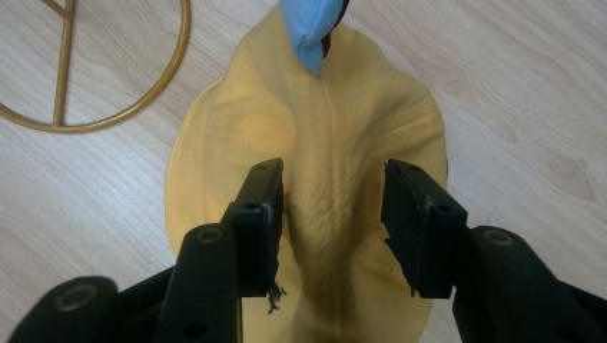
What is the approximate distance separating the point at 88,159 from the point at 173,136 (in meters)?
0.060

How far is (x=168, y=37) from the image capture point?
0.215 m

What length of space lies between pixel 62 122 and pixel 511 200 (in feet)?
1.036

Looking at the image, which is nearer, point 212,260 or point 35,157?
point 212,260

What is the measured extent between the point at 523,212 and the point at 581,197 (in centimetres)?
4.5

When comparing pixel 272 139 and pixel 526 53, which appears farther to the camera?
pixel 526 53

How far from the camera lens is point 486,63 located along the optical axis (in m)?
0.223

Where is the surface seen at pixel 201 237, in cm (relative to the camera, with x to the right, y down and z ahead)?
(-2.3, 1.5, 7.0)

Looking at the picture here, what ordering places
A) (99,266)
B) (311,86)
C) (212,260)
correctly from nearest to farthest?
(212,260)
(311,86)
(99,266)

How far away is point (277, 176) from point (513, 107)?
21.0 centimetres

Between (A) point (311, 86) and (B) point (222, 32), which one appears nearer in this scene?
(A) point (311, 86)

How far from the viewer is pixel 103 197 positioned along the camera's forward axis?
0.208 metres

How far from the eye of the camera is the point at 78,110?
210 millimetres

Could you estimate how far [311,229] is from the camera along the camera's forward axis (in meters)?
0.088

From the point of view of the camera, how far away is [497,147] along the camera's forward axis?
22.0 cm

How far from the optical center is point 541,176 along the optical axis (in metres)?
0.220

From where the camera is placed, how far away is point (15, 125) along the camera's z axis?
0.684ft

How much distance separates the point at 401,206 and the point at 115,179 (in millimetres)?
197

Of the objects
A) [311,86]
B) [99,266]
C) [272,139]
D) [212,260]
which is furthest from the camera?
[99,266]

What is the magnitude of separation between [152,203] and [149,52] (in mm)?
105

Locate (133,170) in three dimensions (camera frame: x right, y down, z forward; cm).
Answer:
(-11.5, 0.0, 21.0)

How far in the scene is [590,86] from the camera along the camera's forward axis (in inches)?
8.85

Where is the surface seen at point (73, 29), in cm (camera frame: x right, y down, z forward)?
(-15.8, -9.8, 21.3)
